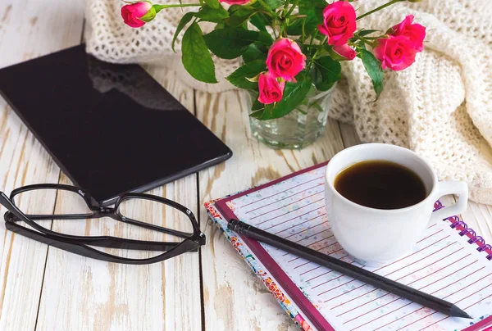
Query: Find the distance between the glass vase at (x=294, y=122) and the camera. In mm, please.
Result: 703mm
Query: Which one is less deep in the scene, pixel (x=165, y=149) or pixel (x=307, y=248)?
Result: Pixel (x=307, y=248)
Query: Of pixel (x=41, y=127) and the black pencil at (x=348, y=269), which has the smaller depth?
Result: The black pencil at (x=348, y=269)
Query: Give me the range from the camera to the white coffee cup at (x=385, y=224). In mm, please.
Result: 561mm
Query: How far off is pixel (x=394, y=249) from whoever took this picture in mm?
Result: 578mm
